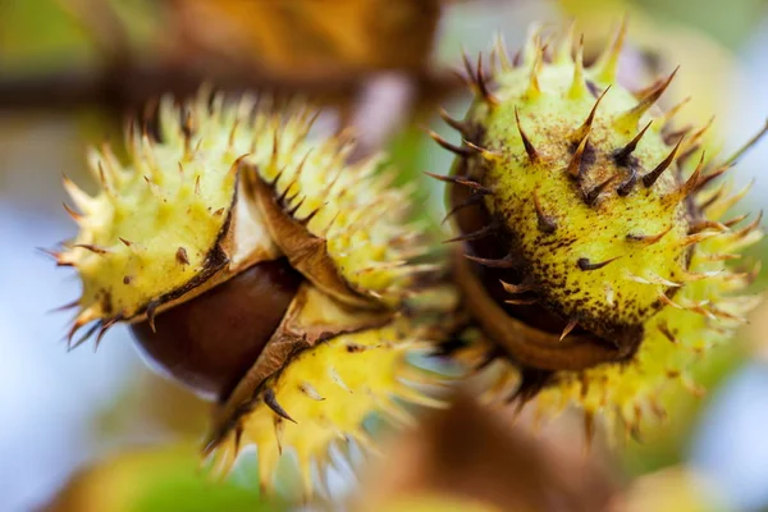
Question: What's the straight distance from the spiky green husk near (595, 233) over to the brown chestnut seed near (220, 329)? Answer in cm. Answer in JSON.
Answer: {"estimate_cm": 5.5}

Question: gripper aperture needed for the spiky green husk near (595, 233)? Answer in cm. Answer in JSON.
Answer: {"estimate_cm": 5.4}

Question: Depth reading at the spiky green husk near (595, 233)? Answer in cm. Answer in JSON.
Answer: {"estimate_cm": 18.2}

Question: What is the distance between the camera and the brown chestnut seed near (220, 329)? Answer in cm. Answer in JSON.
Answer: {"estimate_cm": 19.5}

